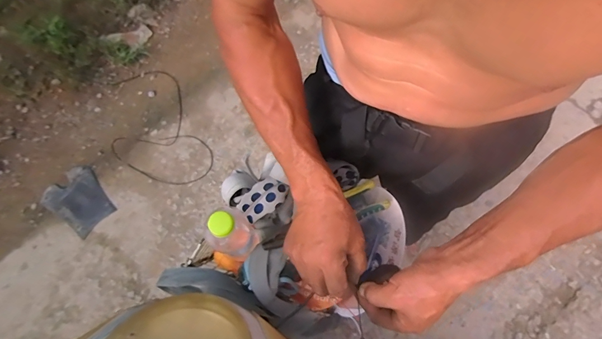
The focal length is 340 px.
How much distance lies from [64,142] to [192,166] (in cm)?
63.7

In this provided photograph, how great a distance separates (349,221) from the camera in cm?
40.6

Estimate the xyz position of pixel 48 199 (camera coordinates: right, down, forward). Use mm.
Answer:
(-1098, 133, 1494)

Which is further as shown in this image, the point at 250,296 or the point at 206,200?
the point at 206,200

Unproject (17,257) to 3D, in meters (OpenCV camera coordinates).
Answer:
(-1.134, 0.352, 1.373)

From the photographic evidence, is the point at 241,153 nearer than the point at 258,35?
No

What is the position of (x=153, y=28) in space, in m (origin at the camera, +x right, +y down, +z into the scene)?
(-0.762, -0.727, 1.770)

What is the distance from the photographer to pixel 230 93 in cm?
164.9

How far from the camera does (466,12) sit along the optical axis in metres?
0.227

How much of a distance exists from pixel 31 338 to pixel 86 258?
0.319 meters

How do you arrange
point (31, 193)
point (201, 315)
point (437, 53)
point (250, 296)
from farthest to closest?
point (31, 193), point (250, 296), point (201, 315), point (437, 53)

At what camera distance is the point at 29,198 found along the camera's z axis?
1.500 m

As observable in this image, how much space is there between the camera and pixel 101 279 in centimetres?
133.4

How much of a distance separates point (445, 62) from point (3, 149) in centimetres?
191.7

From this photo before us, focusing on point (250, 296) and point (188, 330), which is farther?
point (250, 296)

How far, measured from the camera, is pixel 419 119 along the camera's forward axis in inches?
15.32

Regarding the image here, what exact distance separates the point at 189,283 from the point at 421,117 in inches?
17.05

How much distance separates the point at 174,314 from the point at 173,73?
1.593 m

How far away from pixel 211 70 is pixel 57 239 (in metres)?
1.011

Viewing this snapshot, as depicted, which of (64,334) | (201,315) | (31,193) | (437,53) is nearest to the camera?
(437,53)

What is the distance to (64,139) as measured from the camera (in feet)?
5.218

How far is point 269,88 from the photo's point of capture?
39.8 centimetres

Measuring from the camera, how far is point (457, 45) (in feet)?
0.883
